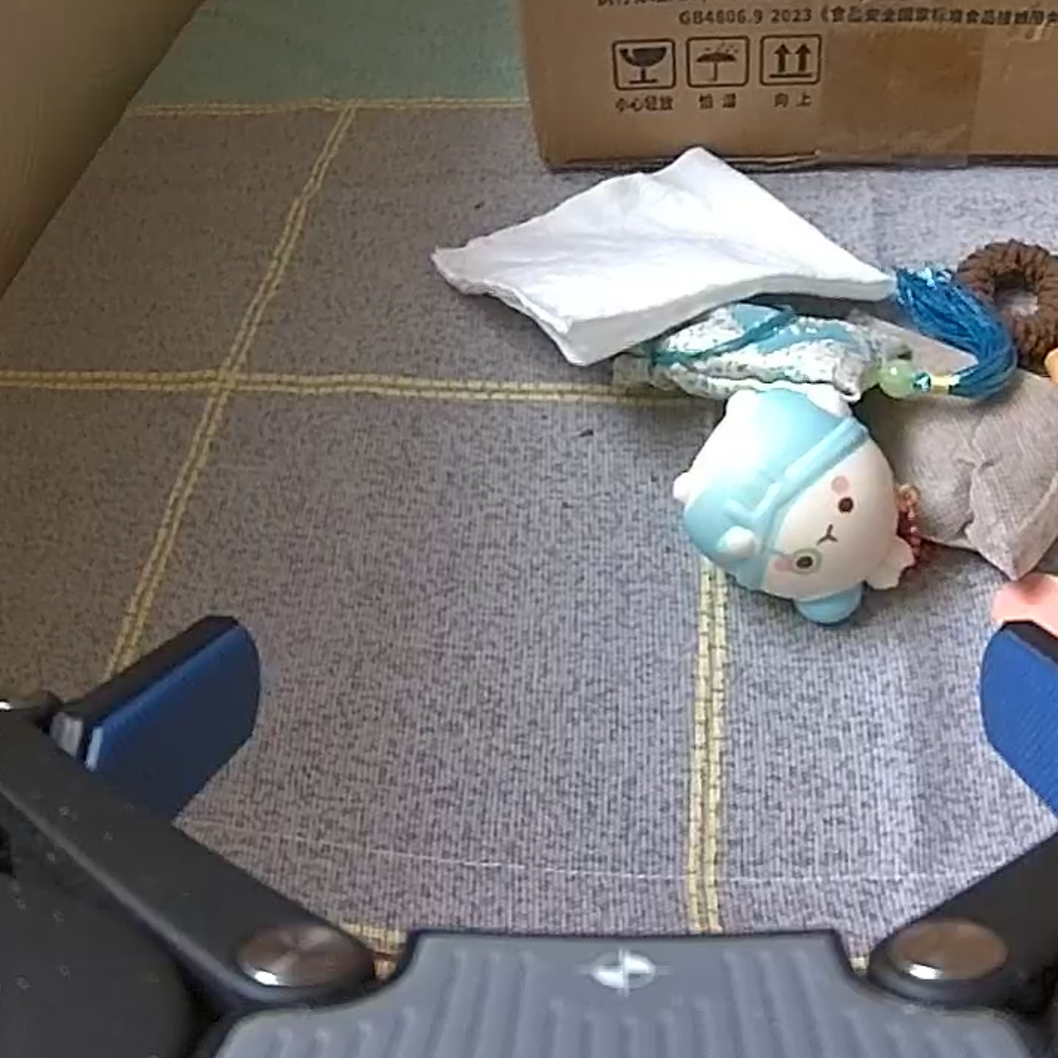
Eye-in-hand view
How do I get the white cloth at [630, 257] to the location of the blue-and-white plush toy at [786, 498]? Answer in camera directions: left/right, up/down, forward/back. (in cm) 3.3 centimeters right; 5.9 centimeters down; 7.7 centimeters back
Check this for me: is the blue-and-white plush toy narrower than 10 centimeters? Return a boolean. true
